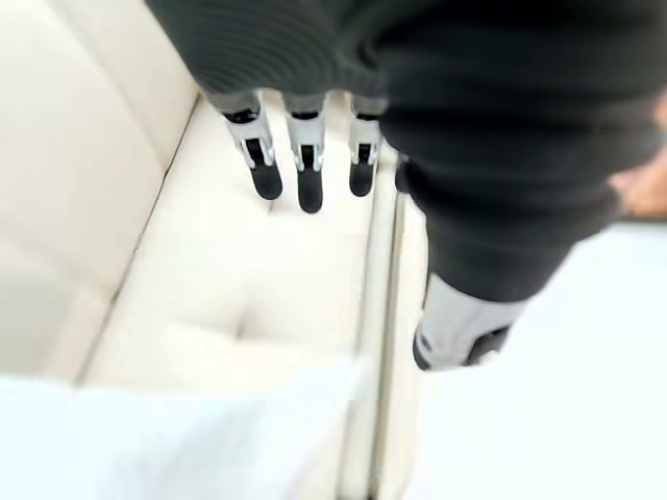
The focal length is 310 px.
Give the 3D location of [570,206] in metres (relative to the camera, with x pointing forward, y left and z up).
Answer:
(0.061, -0.044, 0.010)

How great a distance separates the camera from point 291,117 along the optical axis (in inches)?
6.18

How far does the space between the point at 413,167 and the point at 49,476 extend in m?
0.24

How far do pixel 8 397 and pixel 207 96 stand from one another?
229mm

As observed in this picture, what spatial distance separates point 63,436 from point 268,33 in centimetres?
24.5

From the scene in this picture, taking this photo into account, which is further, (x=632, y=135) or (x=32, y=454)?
(x=32, y=454)

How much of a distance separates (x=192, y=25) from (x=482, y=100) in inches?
2.34

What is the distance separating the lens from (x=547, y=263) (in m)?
0.07

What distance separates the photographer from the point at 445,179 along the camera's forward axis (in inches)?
2.55

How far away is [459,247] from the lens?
0.07 meters

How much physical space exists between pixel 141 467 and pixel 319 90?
0.812 feet

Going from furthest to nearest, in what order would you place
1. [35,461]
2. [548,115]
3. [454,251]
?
[35,461]
[454,251]
[548,115]

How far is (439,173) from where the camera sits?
64mm

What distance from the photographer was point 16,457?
6.56 inches

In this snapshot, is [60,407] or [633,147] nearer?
[633,147]

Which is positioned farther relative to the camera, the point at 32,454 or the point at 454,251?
the point at 32,454

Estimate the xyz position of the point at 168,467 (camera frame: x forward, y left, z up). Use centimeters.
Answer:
(21.1, 11.6, -14.1)

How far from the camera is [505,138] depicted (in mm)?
55

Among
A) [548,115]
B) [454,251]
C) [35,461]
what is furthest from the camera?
[35,461]

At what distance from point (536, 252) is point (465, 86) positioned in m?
0.04

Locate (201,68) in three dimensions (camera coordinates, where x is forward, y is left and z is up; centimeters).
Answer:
(7.6, 3.4, 4.5)

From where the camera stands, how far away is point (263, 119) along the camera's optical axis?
0.478 ft

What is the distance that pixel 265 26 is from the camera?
0.06 metres
